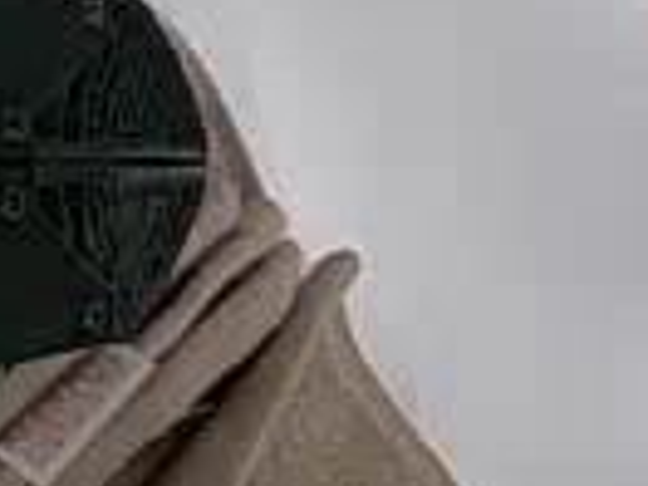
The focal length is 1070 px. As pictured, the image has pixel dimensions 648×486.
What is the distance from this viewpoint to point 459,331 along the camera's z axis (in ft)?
1.307

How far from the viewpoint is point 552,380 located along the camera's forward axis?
0.453 metres

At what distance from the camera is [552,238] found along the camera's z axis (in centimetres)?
43.1

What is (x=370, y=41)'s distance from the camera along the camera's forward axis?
334 mm

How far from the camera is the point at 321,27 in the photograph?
1.049 ft

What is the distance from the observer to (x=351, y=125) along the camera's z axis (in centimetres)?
33.7

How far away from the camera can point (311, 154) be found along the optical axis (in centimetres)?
33.0

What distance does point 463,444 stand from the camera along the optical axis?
0.415m

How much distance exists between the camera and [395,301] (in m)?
0.370
